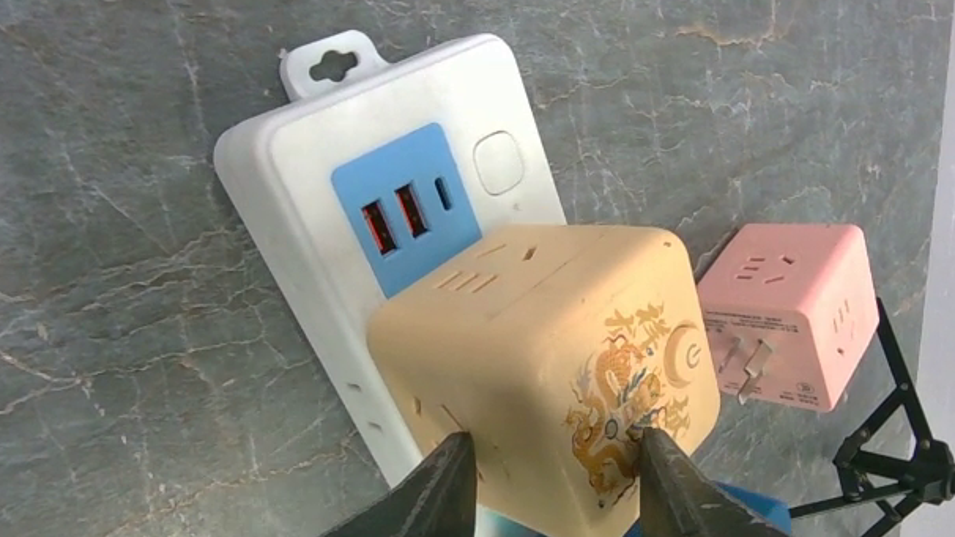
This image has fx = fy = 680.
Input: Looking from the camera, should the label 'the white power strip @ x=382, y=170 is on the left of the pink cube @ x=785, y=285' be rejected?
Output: no
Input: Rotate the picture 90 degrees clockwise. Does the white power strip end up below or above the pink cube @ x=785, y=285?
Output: above
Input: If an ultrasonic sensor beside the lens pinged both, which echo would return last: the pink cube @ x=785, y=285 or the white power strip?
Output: the pink cube
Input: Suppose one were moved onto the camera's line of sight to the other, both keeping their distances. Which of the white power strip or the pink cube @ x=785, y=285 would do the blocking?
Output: the white power strip
